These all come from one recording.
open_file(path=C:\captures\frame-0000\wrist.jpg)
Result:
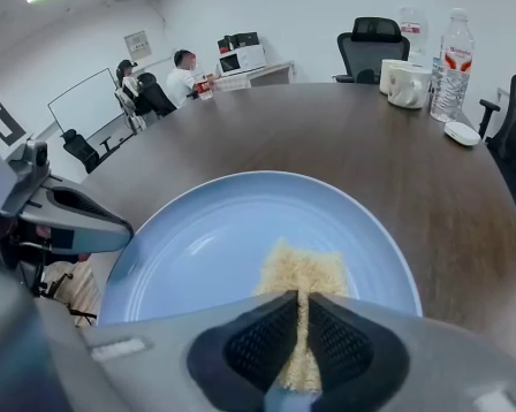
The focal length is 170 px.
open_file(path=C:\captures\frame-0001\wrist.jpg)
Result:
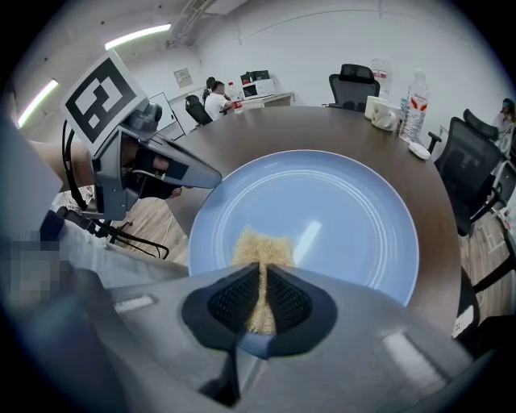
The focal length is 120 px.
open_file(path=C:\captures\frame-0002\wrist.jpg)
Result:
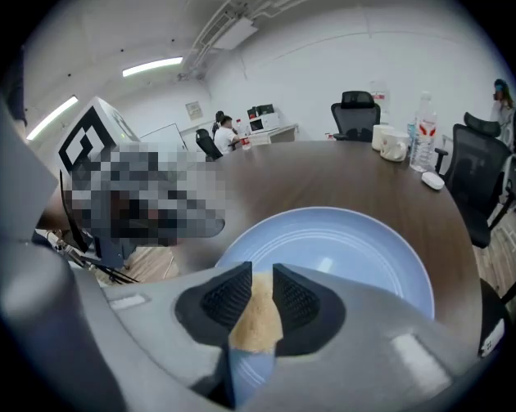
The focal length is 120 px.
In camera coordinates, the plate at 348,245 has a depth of 14.8 cm.
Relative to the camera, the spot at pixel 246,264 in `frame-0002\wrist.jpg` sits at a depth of 10.5 cm.
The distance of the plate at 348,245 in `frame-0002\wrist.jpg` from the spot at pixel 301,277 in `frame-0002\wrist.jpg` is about 12.0 cm.
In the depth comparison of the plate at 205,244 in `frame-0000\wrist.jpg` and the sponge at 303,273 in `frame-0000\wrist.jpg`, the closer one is the sponge.
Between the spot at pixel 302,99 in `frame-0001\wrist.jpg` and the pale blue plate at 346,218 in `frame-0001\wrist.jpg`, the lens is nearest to the pale blue plate at 346,218 in `frame-0001\wrist.jpg`.
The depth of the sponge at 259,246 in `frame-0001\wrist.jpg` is 12.4 cm.
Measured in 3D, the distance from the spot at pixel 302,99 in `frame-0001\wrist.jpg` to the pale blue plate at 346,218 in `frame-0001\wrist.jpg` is 288.1 cm.
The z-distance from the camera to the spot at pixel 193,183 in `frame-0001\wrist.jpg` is 14.2 cm.
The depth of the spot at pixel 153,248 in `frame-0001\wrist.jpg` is 113.6 cm.
